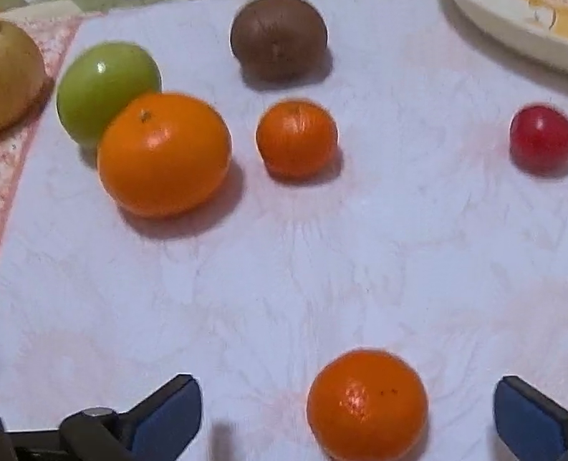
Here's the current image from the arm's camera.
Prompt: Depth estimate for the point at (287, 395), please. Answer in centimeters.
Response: approx. 18.1 centimetres

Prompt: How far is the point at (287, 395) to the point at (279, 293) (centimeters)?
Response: approx. 4.2 centimetres

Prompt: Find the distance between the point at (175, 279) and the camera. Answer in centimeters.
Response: approx. 21.6 centimetres

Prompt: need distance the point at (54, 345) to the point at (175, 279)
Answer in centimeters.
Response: approx. 5.8 centimetres

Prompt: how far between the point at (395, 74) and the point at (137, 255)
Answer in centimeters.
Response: approx. 16.9 centimetres

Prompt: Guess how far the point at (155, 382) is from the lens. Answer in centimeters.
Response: approx. 18.8 centimetres

